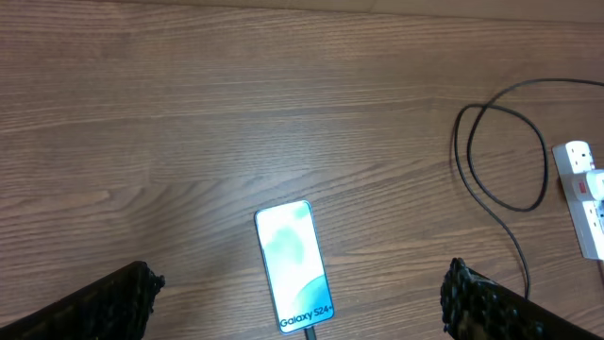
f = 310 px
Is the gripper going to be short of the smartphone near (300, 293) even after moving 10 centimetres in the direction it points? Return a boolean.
True

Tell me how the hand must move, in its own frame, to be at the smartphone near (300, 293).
Left: 0.2 centimetres / down: 24.4 centimetres / forward: 21.5 centimetres

